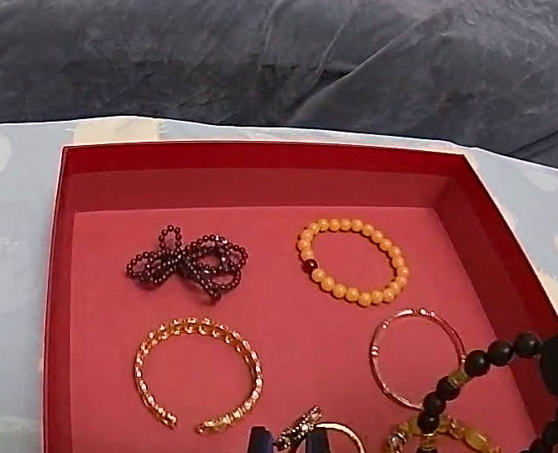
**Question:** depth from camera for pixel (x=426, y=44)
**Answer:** Around 77.4 centimetres.

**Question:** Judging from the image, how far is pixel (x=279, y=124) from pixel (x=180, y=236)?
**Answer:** Around 56.9 centimetres.

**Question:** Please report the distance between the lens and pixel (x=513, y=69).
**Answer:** Around 81.4 centimetres.

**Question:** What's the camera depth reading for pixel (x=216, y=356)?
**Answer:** Around 23.8 centimetres.

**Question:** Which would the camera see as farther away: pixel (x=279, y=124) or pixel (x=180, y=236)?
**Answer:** Pixel (x=279, y=124).

